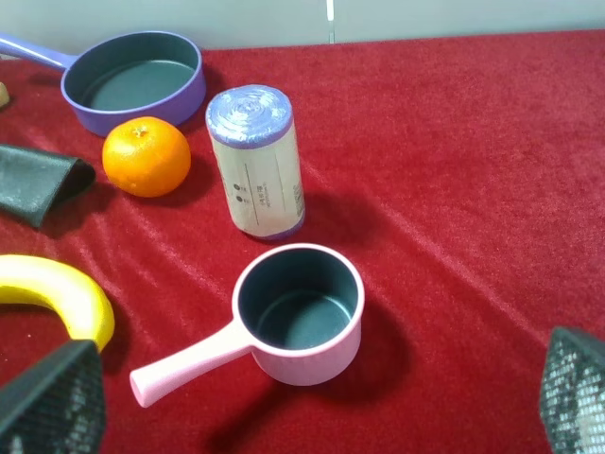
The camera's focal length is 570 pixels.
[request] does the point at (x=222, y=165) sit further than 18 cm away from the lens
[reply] yep
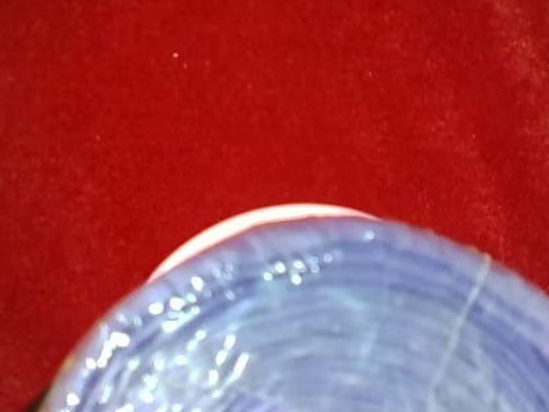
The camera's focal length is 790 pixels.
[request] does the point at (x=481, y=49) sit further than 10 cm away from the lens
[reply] yep
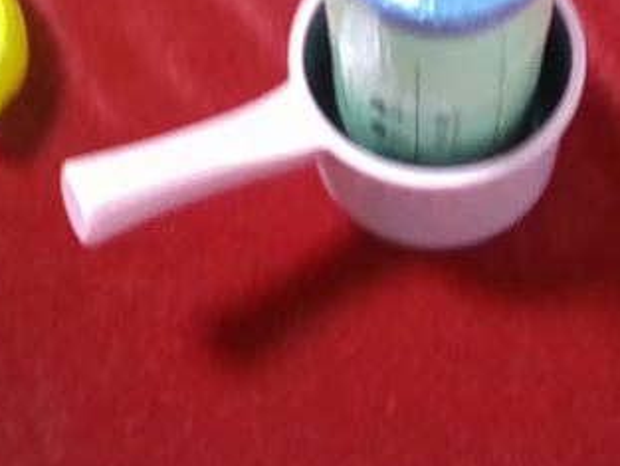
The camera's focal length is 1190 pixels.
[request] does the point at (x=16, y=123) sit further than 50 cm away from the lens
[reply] nope
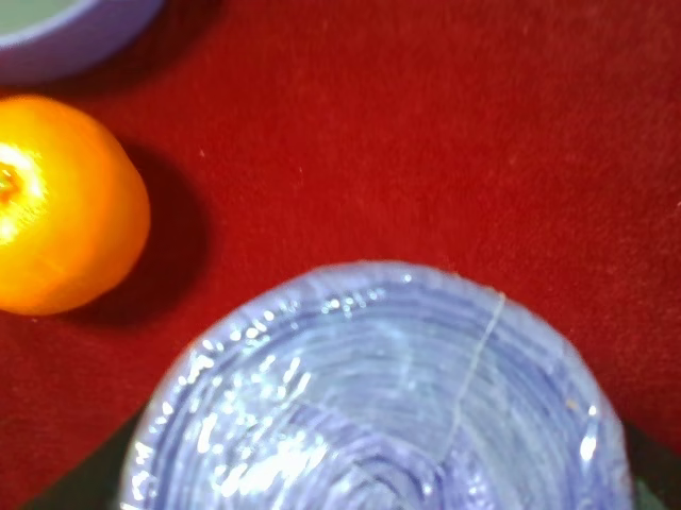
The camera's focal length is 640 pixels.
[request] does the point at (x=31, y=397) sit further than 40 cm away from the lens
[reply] nope
